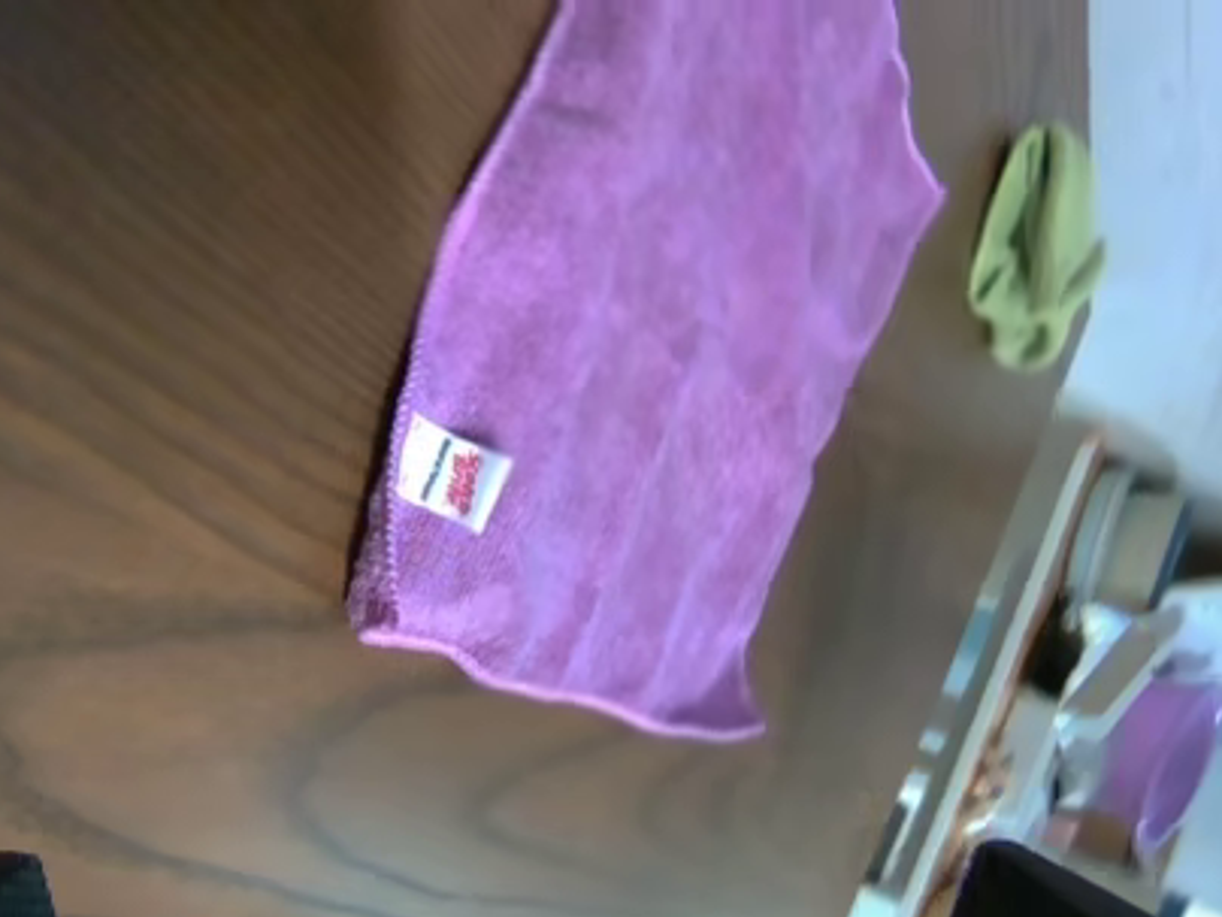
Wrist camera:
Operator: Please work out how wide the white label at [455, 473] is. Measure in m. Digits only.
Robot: 0.020
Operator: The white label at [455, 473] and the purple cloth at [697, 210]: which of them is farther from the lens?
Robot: purple cloth
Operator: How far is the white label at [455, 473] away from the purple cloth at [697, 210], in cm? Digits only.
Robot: 13.5
